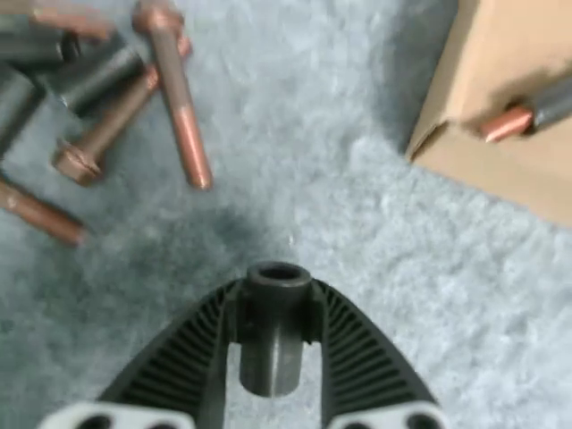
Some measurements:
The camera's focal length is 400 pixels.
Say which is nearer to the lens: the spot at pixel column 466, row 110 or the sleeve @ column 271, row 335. The sleeve @ column 271, row 335 is nearer.
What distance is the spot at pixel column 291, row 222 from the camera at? Roughly 16.0 cm from the viewpoint.
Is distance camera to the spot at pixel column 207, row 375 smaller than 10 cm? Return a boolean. True
